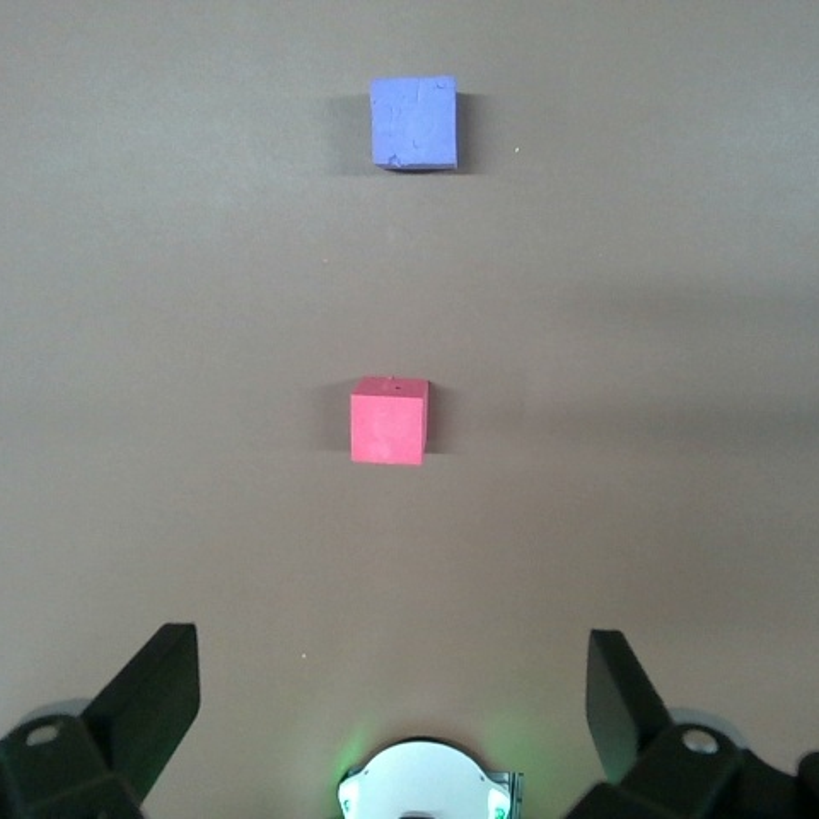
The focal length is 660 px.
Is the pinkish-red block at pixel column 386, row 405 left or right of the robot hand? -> left
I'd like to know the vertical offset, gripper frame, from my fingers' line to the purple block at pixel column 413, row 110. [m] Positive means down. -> -0.255
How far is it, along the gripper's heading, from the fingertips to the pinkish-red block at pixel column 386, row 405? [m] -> 0.383
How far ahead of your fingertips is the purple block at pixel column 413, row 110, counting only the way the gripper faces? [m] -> 0.334
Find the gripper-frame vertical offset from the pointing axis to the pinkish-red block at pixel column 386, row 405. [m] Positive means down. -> -0.038
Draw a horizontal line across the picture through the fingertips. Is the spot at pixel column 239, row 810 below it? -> yes
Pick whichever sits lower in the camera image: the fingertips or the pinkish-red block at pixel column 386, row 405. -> the fingertips
